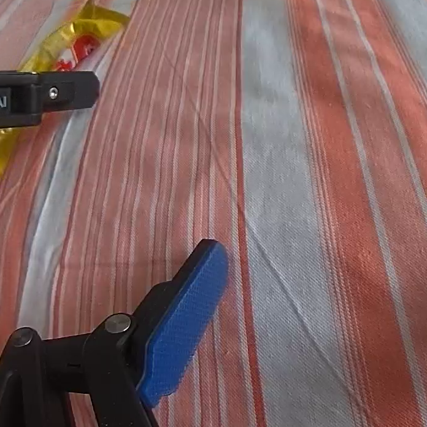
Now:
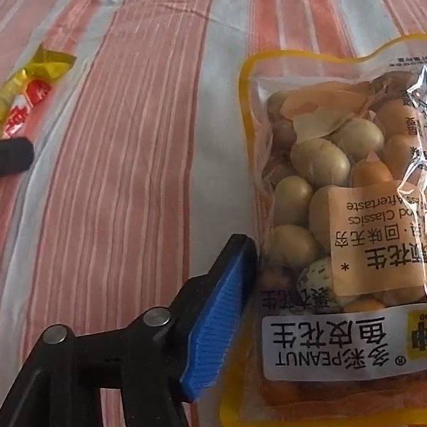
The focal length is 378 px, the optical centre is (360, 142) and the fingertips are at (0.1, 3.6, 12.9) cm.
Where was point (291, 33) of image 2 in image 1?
out of view
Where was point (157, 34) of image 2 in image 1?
out of view
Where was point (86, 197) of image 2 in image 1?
[128, 140]
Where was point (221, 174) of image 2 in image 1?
[273, 109]
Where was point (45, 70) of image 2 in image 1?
[96, 26]
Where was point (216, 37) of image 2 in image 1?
out of view
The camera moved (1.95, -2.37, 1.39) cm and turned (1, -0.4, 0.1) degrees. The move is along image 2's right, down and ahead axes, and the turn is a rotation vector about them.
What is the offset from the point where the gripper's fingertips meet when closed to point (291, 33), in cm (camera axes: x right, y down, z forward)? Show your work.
In image 1: out of view, so can't triangulate
Depth by eye ~ 20.3 cm
Right of the camera ~ -3.8 cm
Down from the camera ~ -6.1 cm
From the fingertips = (right, down, depth) - fingertips = (-3.8, -6.1, 20.3) - (0.1, 3.6, 12.9) = (-3.9, -9.7, 7.4) cm
Between the fingers? no
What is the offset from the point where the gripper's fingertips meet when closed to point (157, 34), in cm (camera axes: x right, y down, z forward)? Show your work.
In image 1: out of view, so can't triangulate
Depth by eye ~ 21.3 cm
Right of the camera ~ -13.1 cm
Down from the camera ~ -7.0 cm
From the fingertips = (right, down, depth) - fingertips = (-13.1, -7.0, 21.3) - (0.1, 3.6, 12.9) = (-13.2, -10.6, 8.4) cm
Between the fingers? no
